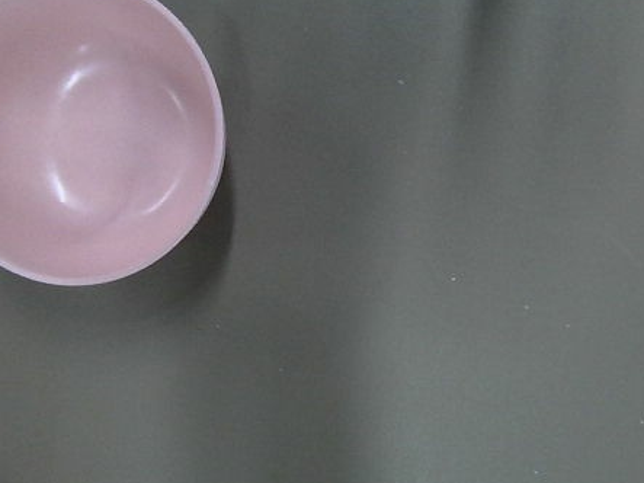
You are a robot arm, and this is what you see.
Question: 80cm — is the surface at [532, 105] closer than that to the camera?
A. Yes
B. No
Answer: A.

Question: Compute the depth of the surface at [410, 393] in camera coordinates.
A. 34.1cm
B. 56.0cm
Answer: A.

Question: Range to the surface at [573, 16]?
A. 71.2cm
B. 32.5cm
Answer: B.

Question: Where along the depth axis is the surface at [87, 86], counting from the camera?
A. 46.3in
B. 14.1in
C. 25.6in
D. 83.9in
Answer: B.

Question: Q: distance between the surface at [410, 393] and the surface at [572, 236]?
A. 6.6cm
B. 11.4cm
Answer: B.

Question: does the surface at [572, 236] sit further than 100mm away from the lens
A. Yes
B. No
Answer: A.

